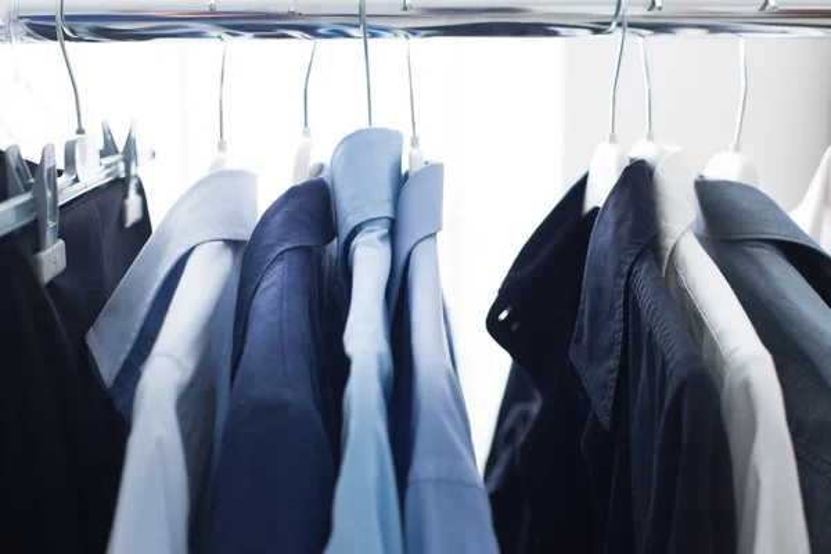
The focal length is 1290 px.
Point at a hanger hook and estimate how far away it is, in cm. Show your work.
Pixel: (743, 89)
Opposite edges: (737, 147), (743, 36)
Span in the image = √((743 − 737)² + (147 − 36)²) = 111 px
Real span ≈ 7.0 cm
Distance = focal length × real span / span in the image = 1290 × 7.0 / 111 = 81.4 cm
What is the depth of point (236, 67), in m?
1.221
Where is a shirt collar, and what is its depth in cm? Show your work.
Pixel: (612, 283)
Opposite edges: (604, 427), (637, 161)
Span in the image = √((637 − 604)² + (427 − 161)²) = 268 px
Real span ≈ 14.9 cm
Distance = focal length × real span / span in the image = 1290 × 14.9 / 268 = 71.7 cm
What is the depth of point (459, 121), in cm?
124.1
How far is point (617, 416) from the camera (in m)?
0.712
